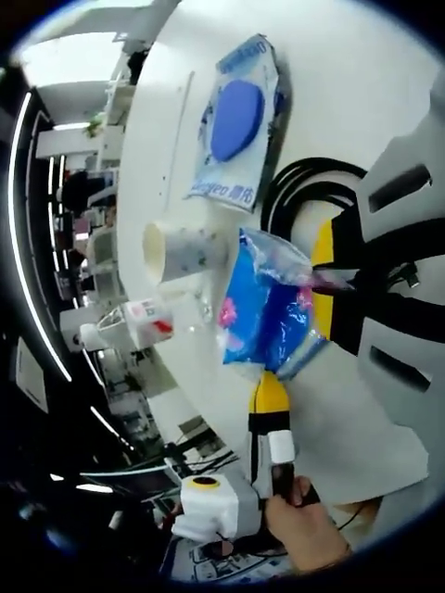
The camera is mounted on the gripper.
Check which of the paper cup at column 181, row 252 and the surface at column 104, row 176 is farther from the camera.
The surface at column 104, row 176.
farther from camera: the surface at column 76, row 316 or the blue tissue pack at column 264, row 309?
The surface at column 76, row 316.
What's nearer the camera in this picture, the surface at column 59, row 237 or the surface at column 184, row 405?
The surface at column 184, row 405.
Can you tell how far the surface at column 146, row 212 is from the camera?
~16.4 inches.
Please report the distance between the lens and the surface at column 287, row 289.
~5.7 inches.
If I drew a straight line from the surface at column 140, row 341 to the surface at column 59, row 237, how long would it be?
~128.4 inches.
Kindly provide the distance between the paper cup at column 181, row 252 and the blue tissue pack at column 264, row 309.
~3.6 inches.
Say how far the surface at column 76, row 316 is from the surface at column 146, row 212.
~208.6 inches.
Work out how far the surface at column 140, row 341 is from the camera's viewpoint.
~8.2 inches.
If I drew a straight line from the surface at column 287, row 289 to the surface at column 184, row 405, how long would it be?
~75.2 inches.
